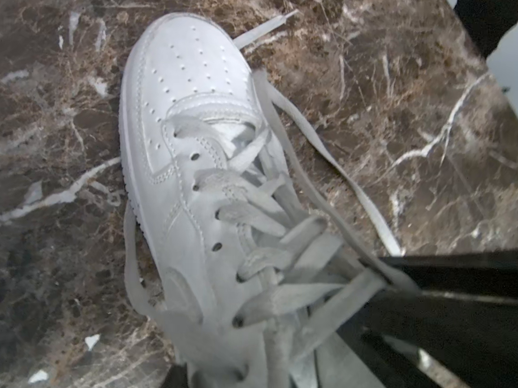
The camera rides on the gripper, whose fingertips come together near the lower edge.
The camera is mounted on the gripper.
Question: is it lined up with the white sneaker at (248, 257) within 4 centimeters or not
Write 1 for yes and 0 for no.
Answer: 1

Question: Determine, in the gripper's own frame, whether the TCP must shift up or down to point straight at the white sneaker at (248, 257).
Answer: up

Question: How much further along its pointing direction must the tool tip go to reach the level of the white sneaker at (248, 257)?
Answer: 2 centimeters

